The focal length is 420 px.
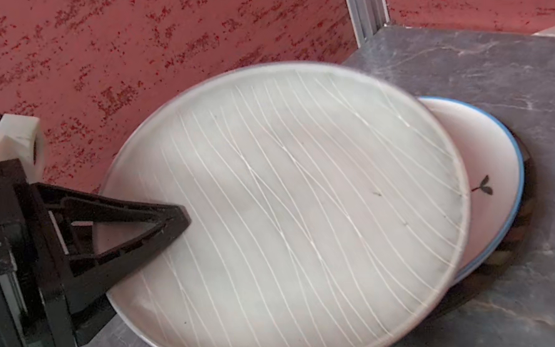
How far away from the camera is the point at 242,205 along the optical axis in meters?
0.258

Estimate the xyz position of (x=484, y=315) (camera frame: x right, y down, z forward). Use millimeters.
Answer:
(123, 80, 245)

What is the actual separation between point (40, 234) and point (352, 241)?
15.8 cm

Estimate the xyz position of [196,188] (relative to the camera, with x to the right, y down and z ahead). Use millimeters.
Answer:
(-51, 10, 263)

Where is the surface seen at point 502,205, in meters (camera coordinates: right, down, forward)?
(0.137, 0.020, 0.261)

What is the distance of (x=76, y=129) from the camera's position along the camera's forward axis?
0.447 m

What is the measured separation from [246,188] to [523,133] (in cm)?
22.8

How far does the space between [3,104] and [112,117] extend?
0.101 m

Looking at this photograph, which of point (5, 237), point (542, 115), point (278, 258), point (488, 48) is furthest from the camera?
point (488, 48)

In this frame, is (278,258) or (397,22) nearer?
(278,258)

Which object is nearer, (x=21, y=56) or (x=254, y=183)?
(x=254, y=183)

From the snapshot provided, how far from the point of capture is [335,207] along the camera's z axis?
252 millimetres

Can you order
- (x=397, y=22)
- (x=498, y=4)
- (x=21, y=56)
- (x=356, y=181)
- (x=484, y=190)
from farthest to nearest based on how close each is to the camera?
(x=397, y=22) > (x=498, y=4) > (x=21, y=56) > (x=484, y=190) > (x=356, y=181)

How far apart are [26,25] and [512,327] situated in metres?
0.452

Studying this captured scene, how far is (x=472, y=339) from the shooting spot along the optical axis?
0.779ft

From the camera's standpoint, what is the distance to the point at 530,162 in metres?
0.318

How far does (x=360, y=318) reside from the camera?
0.665 feet

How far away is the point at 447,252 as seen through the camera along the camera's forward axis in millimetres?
201

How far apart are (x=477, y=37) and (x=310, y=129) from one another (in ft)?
0.932

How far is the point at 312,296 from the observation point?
219 mm

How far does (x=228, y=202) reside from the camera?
0.850 feet

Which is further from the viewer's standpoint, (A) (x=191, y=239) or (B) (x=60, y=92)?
(B) (x=60, y=92)

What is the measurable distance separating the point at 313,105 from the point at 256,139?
0.144ft
